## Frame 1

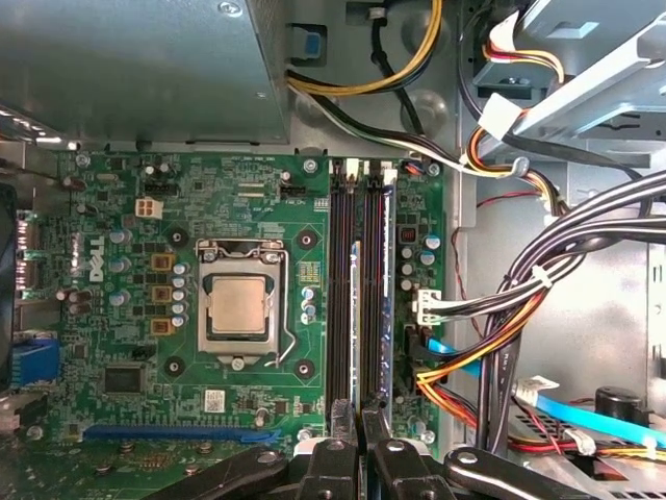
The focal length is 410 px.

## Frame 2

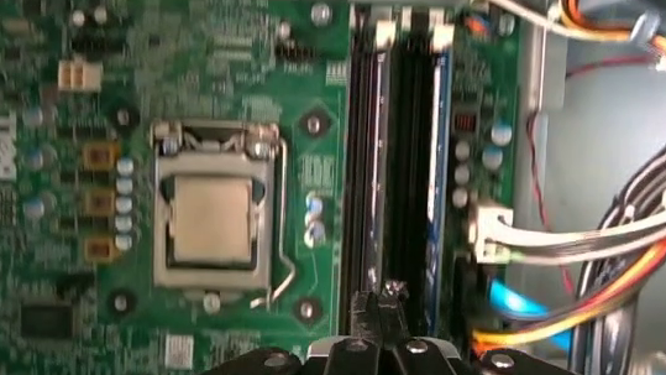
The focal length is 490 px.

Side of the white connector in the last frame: right.
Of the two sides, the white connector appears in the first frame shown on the left.
